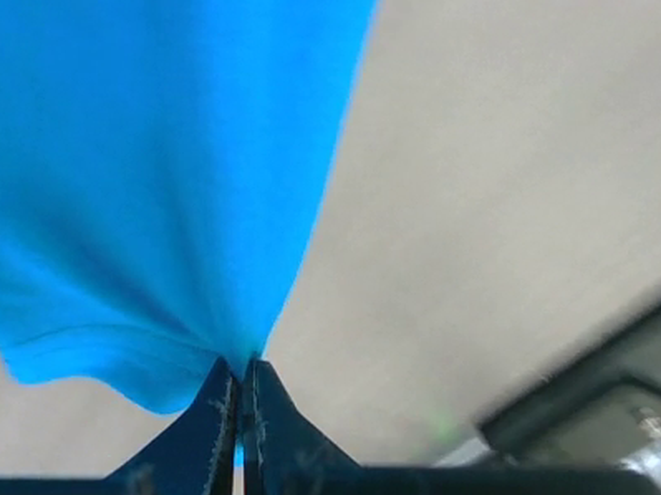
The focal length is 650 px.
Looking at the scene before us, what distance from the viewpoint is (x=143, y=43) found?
0.417 feet

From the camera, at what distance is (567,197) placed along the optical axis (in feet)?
0.680

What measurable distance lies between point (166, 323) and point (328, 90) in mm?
75

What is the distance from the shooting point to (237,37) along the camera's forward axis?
12.7 cm

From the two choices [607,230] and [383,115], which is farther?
[607,230]

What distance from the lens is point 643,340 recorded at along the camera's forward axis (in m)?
0.277

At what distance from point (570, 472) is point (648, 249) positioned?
0.724 ft

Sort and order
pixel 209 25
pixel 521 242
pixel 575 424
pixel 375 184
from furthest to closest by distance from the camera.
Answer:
pixel 575 424 > pixel 521 242 > pixel 375 184 > pixel 209 25

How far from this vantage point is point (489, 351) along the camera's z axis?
0.260 meters

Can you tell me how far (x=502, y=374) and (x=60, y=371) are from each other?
0.579 feet

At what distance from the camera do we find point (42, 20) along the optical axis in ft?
0.406

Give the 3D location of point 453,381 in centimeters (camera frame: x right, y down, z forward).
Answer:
(4.9, 5.5, 26.9)

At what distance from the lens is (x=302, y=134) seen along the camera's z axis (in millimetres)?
147

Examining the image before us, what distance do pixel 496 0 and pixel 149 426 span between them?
0.189 metres

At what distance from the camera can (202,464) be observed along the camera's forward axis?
8.2 cm

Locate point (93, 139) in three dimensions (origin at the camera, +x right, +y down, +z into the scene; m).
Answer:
(-0.052, -0.024, 0.140)

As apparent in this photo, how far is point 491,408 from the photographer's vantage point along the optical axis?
29.2cm

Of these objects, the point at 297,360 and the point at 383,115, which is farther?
the point at 297,360

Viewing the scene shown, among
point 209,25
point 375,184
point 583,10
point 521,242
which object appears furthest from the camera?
point 521,242

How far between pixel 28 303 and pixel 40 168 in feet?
0.143

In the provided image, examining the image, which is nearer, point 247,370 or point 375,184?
point 247,370

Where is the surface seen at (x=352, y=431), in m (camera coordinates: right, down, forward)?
(0.009, 0.080, 0.282)

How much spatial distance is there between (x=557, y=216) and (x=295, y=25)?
0.385 ft
